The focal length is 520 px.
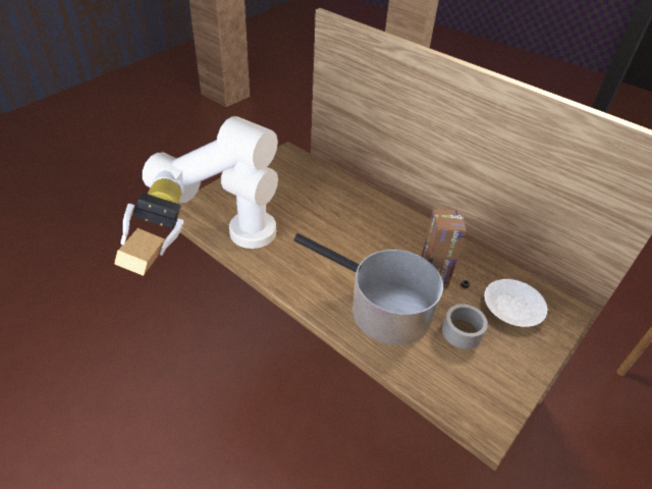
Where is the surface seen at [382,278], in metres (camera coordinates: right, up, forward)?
(0.144, -0.087, 1.310)

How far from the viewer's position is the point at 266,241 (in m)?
1.390

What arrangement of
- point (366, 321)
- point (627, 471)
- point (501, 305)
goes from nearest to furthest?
point (366, 321) < point (501, 305) < point (627, 471)

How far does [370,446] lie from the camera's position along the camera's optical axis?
5.422 ft

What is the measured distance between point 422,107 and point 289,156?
0.467m

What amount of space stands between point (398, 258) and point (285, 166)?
589mm

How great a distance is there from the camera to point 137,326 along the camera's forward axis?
76.62 inches

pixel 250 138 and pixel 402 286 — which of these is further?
pixel 402 286

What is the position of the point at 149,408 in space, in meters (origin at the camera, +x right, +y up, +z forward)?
(-0.586, -0.543, 1.710)

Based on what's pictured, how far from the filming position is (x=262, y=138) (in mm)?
1183

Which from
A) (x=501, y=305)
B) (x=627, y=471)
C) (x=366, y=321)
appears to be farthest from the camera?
(x=627, y=471)

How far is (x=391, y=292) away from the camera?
1.296 meters

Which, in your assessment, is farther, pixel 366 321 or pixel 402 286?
pixel 402 286

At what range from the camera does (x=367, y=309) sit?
1147mm

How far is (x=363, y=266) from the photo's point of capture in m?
1.228

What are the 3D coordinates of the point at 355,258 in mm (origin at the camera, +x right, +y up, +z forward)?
(78, -37, 1385)

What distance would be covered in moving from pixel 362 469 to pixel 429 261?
2.471 feet

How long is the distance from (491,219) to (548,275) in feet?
0.752

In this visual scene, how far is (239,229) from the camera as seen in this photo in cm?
139.2

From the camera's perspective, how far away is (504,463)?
1.636 m

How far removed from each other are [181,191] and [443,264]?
0.664 m

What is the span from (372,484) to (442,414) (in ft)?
2.086

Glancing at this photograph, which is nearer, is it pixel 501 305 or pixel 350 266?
pixel 350 266
